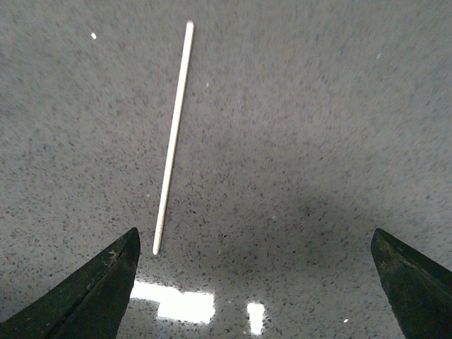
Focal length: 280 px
Operator: Is the gripper pointing at the stick seen at <173, 137> tightly enough, meaning within 2.6 cm?
Robot: No.
